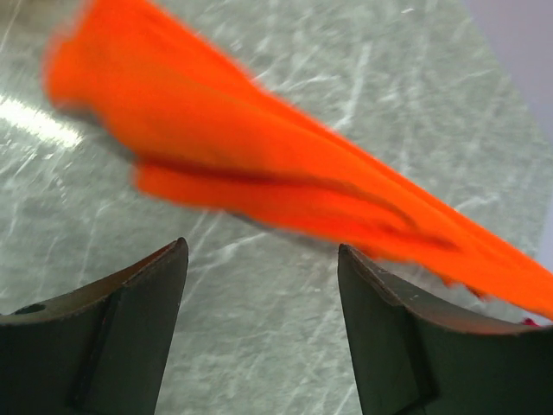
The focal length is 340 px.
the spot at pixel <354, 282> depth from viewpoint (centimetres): 12
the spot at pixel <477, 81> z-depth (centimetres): 52
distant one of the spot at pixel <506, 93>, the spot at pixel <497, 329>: spot at pixel <506, 93>
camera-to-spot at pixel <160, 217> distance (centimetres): 27
